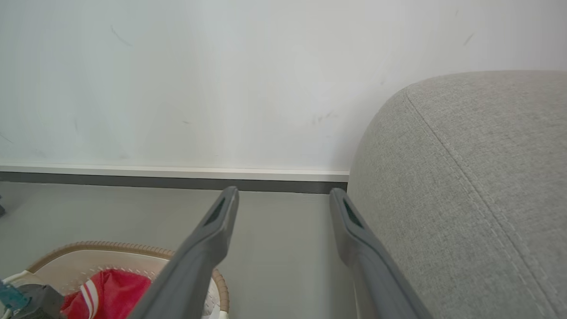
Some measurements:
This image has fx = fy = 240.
Q: is the spot at 292,257 more distant from the lens than the spot at 344,222
A: Yes
Q: Less than 20in between the lens and the spot at 55,184?
A: No
Q: quick q: the spot at 279,23 farther from cam than the spot at 442,302?
A: Yes
Q: Out of the spot at 440,55 and the spot at 460,110, which is closer in?
A: The spot at 460,110
